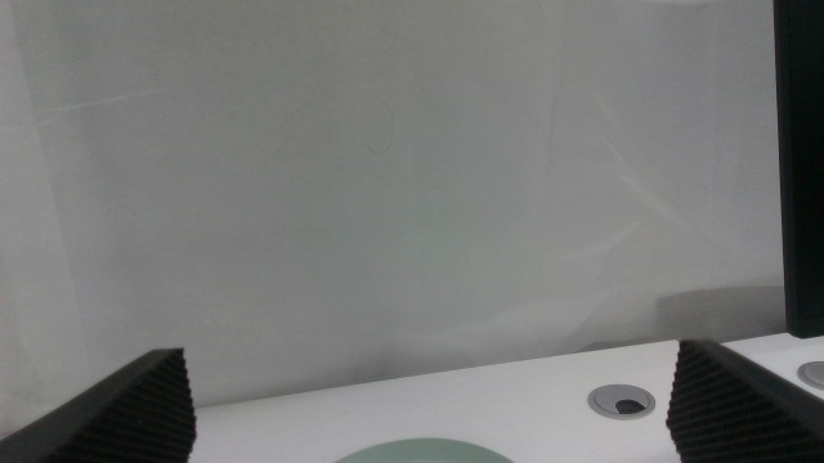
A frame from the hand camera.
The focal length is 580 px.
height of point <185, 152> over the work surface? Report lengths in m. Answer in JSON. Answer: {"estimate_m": 0.256}
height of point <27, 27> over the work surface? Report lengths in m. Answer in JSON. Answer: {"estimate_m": 0.376}
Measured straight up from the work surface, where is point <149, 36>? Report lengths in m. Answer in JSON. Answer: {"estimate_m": 0.361}
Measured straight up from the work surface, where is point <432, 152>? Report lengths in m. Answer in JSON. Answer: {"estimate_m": 0.233}
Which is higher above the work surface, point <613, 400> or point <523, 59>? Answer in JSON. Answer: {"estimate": "point <523, 59>"}
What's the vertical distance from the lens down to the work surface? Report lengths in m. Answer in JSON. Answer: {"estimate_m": 0.271}
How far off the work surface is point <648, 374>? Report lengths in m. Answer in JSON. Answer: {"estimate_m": 0.000}
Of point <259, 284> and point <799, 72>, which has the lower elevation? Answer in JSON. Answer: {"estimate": "point <259, 284>"}
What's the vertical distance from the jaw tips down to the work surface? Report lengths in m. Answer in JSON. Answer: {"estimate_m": 0.215}
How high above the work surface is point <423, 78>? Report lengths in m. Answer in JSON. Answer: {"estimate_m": 0.305}
